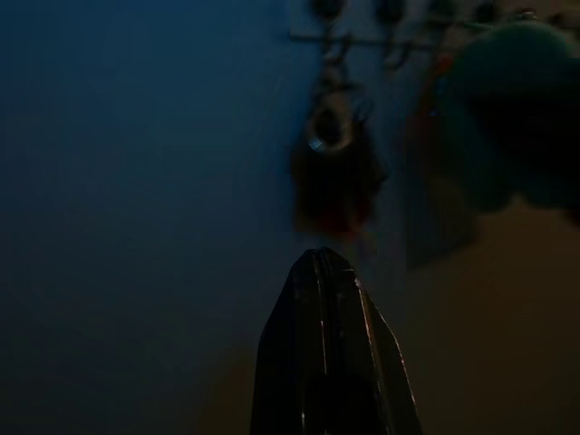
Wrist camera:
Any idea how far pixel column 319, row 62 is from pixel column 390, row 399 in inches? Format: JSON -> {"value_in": 6}
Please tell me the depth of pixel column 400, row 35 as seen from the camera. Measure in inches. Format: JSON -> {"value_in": 7}
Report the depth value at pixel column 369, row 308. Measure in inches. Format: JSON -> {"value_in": 3}
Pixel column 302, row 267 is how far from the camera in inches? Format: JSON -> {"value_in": 4}
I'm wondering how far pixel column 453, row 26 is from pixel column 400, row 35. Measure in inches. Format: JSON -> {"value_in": 2}
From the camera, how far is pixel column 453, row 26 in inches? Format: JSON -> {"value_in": 8}
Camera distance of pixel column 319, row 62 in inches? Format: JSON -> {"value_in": 6}
